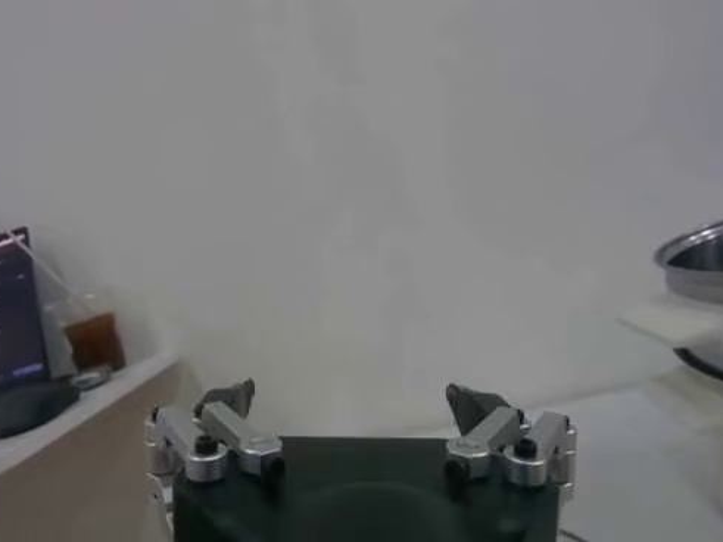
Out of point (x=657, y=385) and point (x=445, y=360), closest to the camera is point (x=657, y=385).
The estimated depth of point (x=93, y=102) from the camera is 0.733 meters.
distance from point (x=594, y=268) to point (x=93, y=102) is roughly 0.783 meters
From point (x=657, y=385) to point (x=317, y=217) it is 0.471 meters.
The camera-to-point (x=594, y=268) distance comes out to 0.674 meters.
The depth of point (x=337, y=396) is 0.754 meters.
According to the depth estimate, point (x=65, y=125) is 0.746 meters from the camera.
